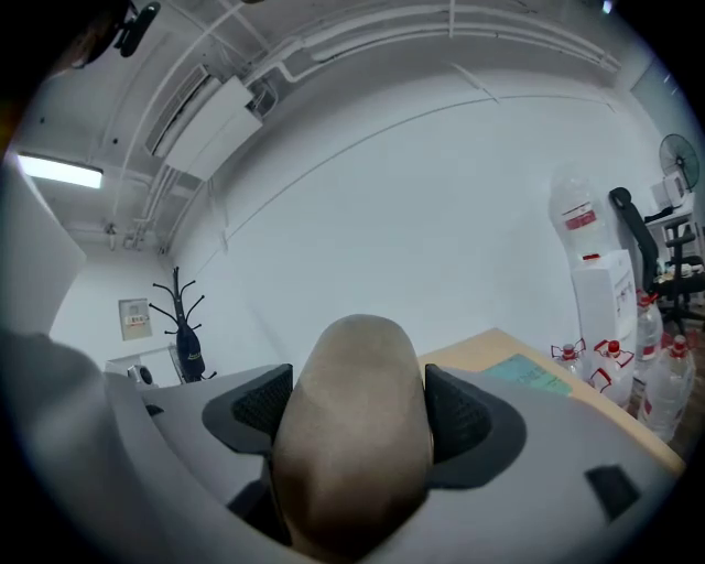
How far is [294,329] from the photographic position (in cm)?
118.9

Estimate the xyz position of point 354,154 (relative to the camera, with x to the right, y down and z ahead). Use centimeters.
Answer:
(-1.0, -94.1, 104.5)

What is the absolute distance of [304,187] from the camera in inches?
45.99

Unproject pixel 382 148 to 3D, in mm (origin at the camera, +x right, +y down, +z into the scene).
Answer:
(191, -952, 980)

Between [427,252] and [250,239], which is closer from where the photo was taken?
[427,252]

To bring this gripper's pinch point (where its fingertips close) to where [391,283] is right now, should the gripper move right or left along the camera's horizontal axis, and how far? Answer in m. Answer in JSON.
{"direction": "right", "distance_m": 0.217}

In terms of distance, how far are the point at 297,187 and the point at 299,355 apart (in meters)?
1.31

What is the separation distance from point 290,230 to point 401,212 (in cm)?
81.7

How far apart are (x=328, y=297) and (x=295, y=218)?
658mm

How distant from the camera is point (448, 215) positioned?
0.86 m

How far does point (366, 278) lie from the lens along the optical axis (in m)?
1.01

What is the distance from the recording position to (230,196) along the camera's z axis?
4.946 feet

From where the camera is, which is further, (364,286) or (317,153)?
(317,153)

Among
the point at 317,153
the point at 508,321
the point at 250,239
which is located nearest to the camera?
the point at 508,321

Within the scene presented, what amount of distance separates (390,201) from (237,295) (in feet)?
5.10

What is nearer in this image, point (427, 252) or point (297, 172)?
point (427, 252)

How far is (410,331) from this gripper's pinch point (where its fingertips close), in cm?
90.5

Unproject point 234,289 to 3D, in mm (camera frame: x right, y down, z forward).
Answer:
(-1186, 52, 1429)

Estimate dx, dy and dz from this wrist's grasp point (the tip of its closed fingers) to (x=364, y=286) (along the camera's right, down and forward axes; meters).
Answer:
(0.059, -0.034, 0.912)

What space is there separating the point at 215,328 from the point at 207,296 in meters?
0.40

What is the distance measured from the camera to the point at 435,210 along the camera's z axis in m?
0.88

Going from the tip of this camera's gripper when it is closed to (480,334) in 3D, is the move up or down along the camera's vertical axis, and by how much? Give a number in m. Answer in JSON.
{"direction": "down", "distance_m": 0.227}

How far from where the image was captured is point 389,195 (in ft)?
3.18

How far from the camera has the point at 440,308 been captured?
34.48 inches

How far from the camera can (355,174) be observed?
1.04 m

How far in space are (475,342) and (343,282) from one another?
0.83 metres

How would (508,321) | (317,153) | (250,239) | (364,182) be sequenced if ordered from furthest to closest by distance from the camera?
(250,239), (317,153), (364,182), (508,321)
